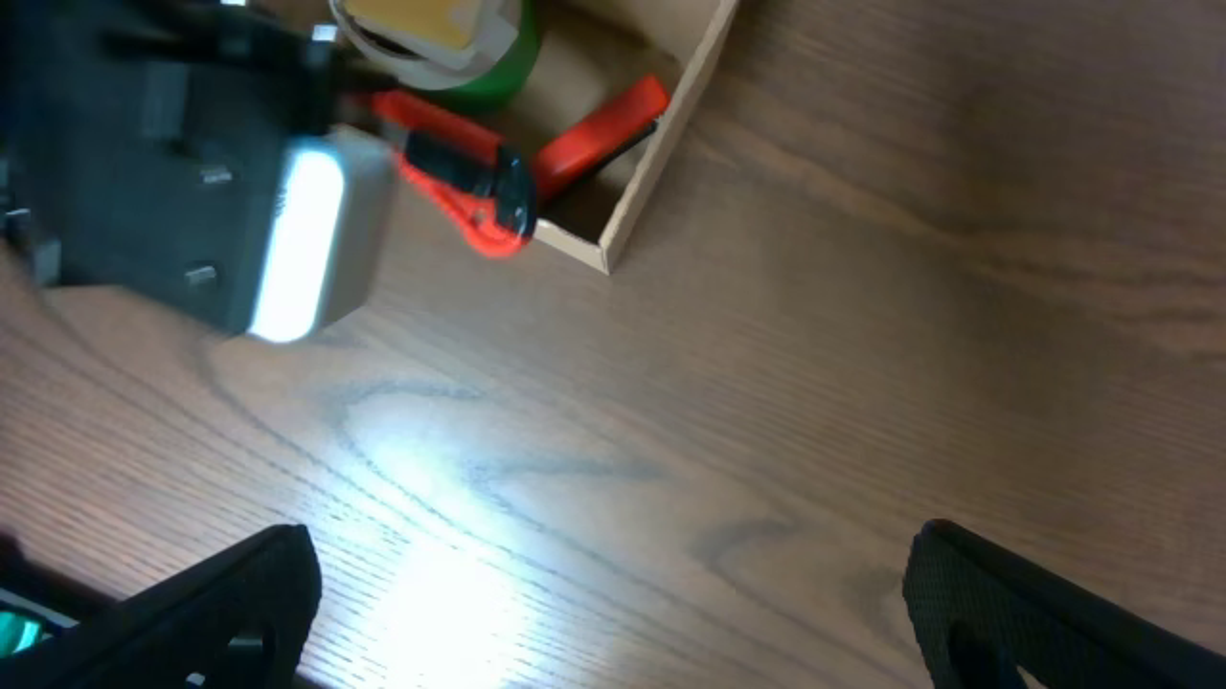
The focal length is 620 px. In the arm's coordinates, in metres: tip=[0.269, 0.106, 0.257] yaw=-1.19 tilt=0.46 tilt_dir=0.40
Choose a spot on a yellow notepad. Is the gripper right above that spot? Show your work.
Yellow notepad: at (453, 35)
Where the gripper would land: (614, 415)
Offset right in the picture ≈ -0.069 m
Offset up in the picture ≈ 0.172 m
Picture right, in the arm's axes = (cos(yaw), sin(yaw)) = (cos(-1.19), sin(-1.19)) = (0.372, -0.928)
Picture up, in the arm's axes = (-sin(yaw), cos(yaw)) = (0.928, 0.372)
Move = offset right × picture right + offset up × picture up = -0.069 × (0.372, -0.928) + 0.172 × (0.928, 0.372) = (0.134, 0.128) m
New position = tip + move = (0.269, 0.106) + (0.134, 0.128) = (0.403, 0.234) m
Distance to move = √(0.134² + 0.128²) = 0.185 m
Lined up (within 0.02 m)? 0.185 ≥ 0.02, so no
